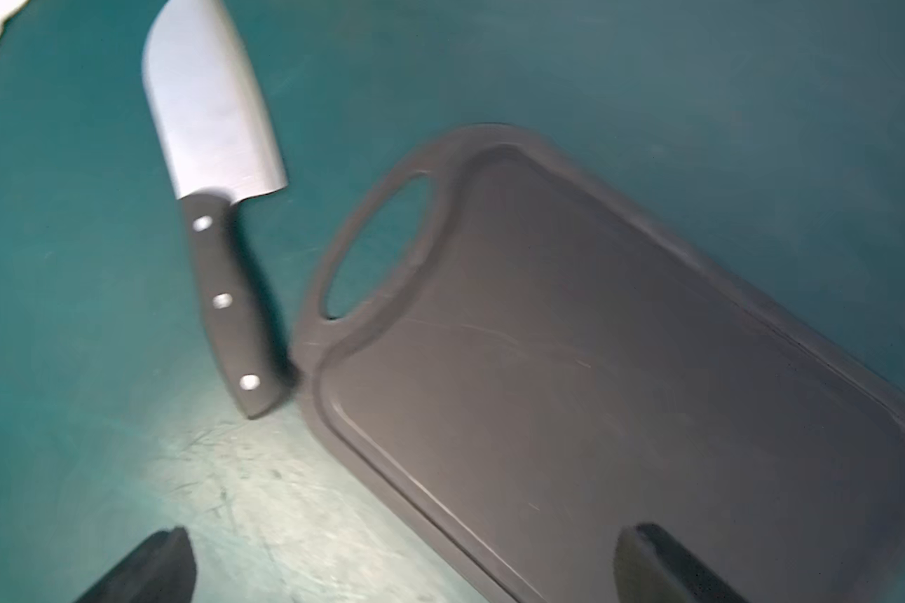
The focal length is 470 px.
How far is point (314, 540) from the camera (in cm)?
26.6
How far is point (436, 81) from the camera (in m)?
0.28
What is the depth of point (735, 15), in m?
0.27
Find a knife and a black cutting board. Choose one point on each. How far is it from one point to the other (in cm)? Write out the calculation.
Knife: at (205, 97), depth ≈ 30.3 cm
Black cutting board: at (559, 386), depth ≈ 25.6 cm
Gap in the image plane ≈ 26.8 cm
Depth gap = 30.3 - 25.6 = 4.7 cm
Total distance = sqrt(gap in the image plane^2 + depth gap^2) = sqrt(26.8^2 + 4.7^2) = 27.2 cm
